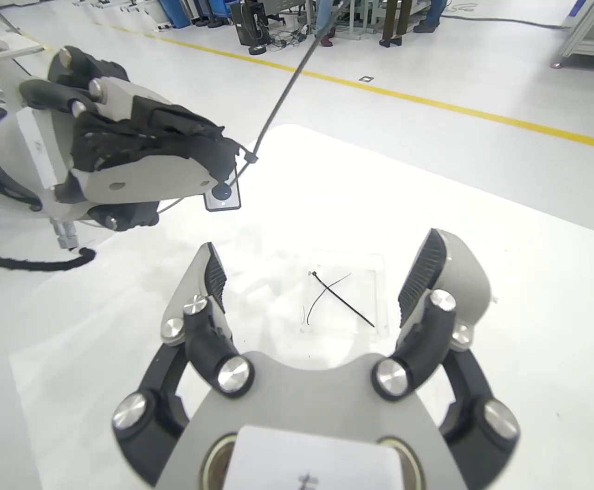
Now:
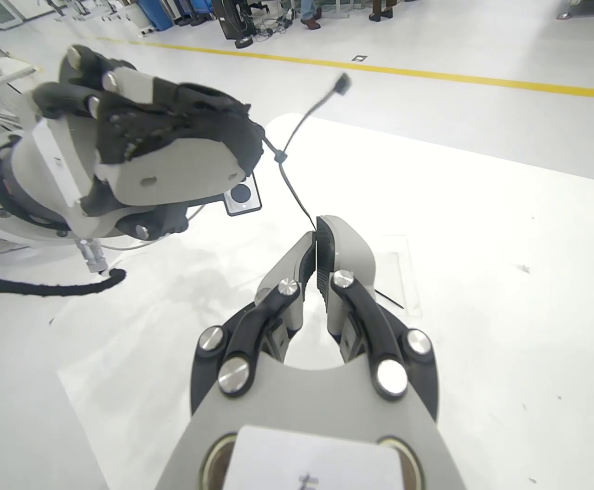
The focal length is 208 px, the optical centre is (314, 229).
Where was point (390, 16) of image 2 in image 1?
[399, 43]
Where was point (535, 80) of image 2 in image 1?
[527, 119]
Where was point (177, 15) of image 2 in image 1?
[195, 15]
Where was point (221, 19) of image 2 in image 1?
[237, 25]
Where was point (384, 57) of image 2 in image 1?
[390, 81]
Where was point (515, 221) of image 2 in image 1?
[489, 252]
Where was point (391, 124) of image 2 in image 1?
[390, 144]
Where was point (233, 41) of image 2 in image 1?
[247, 48]
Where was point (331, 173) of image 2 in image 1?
[321, 186]
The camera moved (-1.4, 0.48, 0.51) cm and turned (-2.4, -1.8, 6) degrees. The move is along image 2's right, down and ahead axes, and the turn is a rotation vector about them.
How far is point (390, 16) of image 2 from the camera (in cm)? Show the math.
In image 1: (399, 43)
Lens distortion: small
Corrected for the turn = (399, 43) rotated by (2.4, 1.8, -6) degrees = (389, 15)
Parallax in x = 389 − 390 = -1 px, too small to triangulate
Depth ≈ 250.7 cm
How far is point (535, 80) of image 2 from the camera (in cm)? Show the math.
In image 1: (527, 119)
Lens distortion: small
Corrected for the turn = (527, 119) rotated by (2.4, 1.8, -6) degrees = (533, 80)
Parallax in x = 533 − 535 = -2 px, too small to triangulate
Depth ≈ 146.8 cm
